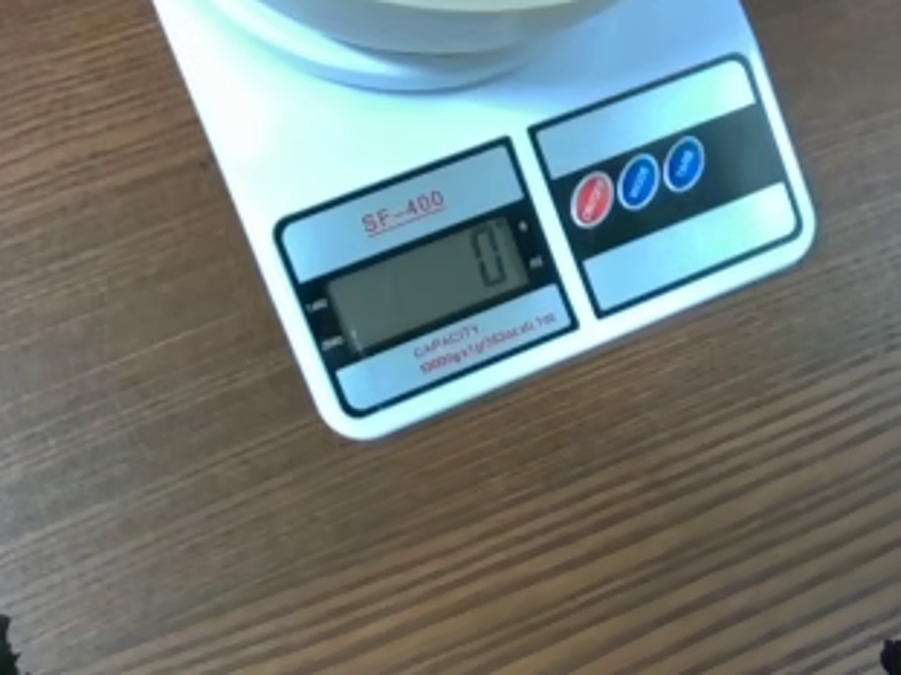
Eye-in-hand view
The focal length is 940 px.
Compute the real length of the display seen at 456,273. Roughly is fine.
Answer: 0.05 m.
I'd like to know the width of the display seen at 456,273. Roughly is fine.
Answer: 0.02 m.
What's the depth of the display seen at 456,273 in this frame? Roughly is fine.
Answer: 0.25 m.
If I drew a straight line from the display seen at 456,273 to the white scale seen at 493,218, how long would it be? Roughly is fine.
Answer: 0.02 m.
